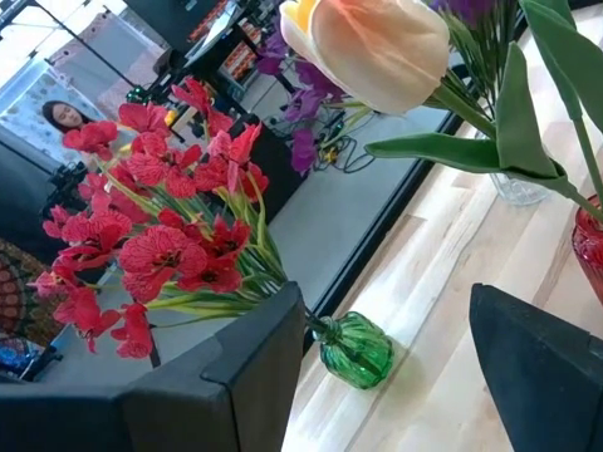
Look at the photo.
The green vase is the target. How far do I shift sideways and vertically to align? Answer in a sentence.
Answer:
The horizontal and vertical correction to target the green vase is 8 mm to the left and 192 mm down.
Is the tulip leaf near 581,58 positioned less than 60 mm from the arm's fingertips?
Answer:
no
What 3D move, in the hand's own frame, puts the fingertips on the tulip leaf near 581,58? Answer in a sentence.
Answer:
In the gripper frame, the offset from the fingertips to the tulip leaf near 581,58 is 74 mm to the right, 64 mm up and 64 mm forward.
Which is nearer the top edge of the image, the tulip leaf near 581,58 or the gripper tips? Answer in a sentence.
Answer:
The tulip leaf near 581,58 is closer to the top edge than the gripper tips.
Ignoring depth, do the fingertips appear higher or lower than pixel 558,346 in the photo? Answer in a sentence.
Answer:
In the photo, the fingertips appear higher than pixel 558,346.
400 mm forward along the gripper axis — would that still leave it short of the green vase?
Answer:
no
